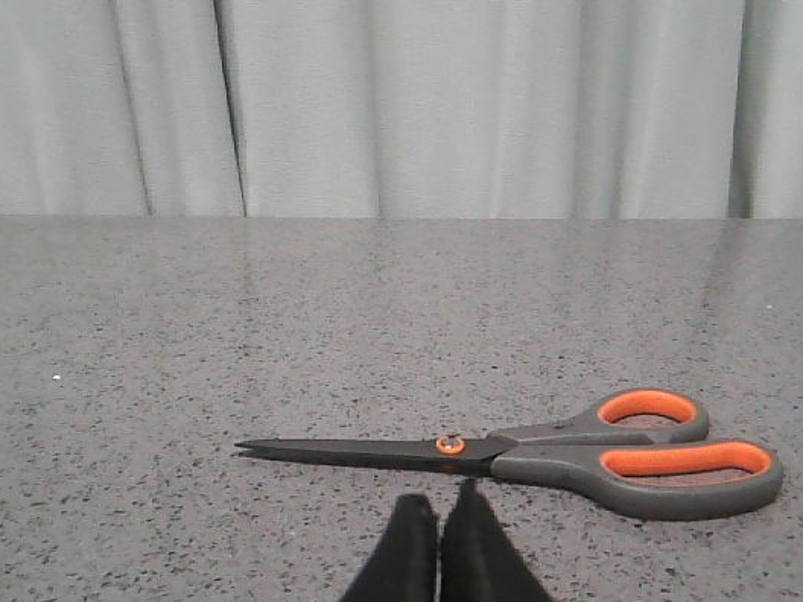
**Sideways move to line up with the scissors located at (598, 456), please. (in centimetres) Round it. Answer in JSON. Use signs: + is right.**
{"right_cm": 6}

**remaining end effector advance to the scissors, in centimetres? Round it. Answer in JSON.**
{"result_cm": 14}

